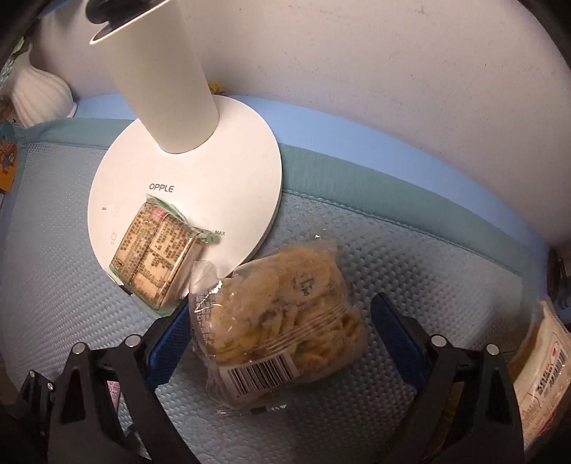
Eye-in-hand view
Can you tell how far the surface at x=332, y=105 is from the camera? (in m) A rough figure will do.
0.16 metres
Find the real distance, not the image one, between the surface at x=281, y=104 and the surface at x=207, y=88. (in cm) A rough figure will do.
8 centimetres
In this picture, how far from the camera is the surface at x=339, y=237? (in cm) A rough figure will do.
14 centimetres
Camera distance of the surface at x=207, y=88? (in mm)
108 millimetres
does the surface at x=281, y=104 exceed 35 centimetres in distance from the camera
Nope
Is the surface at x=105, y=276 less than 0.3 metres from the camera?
Yep
